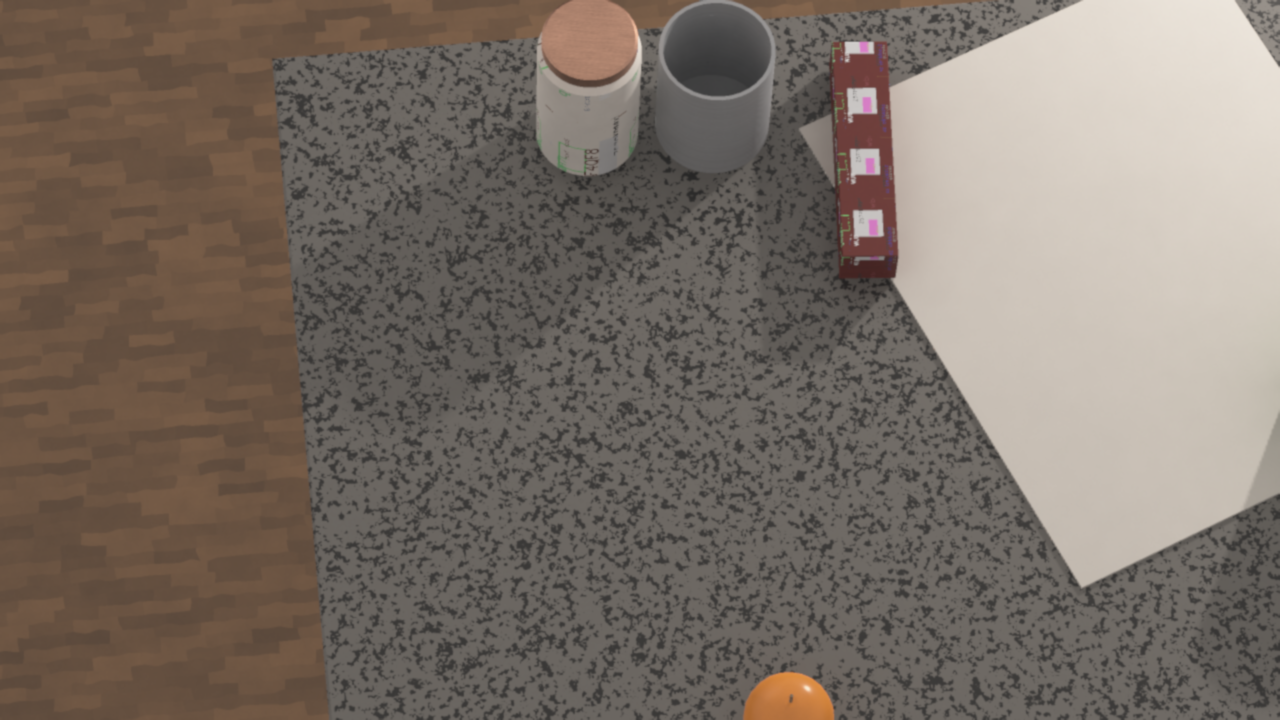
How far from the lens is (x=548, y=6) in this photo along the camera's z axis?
4.90 metres

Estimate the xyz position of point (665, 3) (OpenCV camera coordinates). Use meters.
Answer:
(0.024, -0.342, 4.908)

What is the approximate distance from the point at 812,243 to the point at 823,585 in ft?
0.93

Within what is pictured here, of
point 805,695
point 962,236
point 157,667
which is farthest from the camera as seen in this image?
point 157,667

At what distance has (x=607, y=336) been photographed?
381.6 cm

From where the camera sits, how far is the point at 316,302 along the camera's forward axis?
3824mm

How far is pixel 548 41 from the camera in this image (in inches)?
148.08

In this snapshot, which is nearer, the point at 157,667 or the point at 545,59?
the point at 545,59

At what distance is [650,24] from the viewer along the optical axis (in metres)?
4.90

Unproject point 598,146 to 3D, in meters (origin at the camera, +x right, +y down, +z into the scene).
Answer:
(-0.031, -0.160, 3.833)

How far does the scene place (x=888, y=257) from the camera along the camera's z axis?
3812mm

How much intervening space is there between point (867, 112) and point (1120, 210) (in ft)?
0.67

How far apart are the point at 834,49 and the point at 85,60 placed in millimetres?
1186

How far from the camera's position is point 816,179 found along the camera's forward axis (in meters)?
3.88

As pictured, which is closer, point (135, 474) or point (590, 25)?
point (590, 25)

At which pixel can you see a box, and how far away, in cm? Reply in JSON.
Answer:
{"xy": [863, 160], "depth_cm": 384.6}

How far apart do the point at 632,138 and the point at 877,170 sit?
18.7cm

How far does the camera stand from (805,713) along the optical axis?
3619mm
